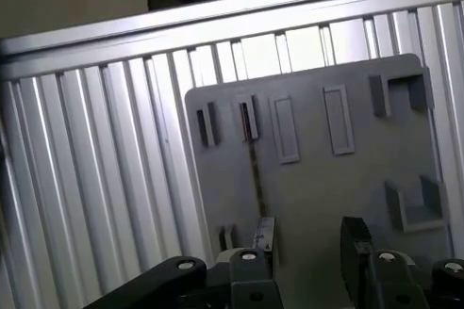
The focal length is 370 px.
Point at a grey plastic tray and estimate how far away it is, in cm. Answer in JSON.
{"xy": [342, 137], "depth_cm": 31.9}
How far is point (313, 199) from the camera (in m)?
0.327
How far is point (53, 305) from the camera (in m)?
0.338
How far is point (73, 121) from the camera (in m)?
0.331
